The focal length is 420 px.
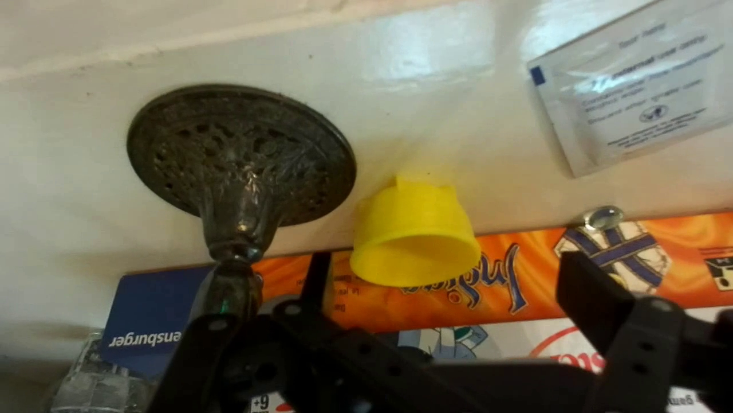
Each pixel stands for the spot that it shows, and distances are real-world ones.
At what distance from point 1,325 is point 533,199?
415mm

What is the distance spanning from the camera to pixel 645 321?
0.346ft

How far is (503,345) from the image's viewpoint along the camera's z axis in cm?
19.3

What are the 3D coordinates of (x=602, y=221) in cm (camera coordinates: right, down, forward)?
(12.1, 0.6, 21.8)

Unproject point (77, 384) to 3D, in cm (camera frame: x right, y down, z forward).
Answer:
(-23.4, 14.0, 33.7)

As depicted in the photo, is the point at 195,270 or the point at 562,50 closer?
the point at 562,50

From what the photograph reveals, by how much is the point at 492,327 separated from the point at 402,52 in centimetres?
13.1

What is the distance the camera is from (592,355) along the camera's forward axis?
0.186 metres

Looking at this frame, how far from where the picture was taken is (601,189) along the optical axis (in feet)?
0.664

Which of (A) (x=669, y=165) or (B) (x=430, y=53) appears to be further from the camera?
(A) (x=669, y=165)

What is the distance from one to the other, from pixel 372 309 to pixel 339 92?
0.393 feet

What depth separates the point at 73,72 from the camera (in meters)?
0.137

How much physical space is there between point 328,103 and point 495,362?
0.101m

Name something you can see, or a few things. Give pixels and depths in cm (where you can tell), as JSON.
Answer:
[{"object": "glass pebble", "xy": [603, 218]}, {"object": "dark metal candlestick", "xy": [240, 167], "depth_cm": 15.8}, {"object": "yellow cup", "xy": [415, 226], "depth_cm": 16.7}, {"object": "sachet", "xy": [635, 92], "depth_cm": 14.7}]

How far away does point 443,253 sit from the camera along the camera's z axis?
0.197 m

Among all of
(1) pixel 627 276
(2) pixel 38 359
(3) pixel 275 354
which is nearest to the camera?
(3) pixel 275 354

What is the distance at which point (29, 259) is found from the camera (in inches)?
9.76

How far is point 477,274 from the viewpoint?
0.729 ft
